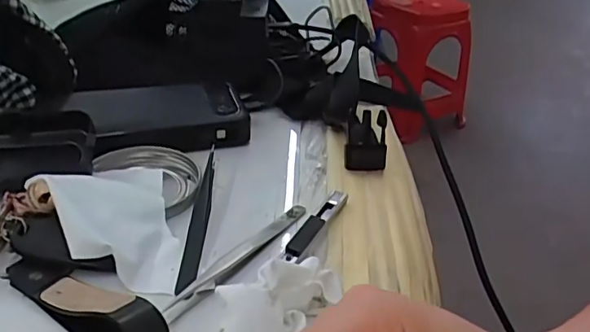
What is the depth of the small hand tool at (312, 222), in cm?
33.4
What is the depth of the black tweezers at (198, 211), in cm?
34.8
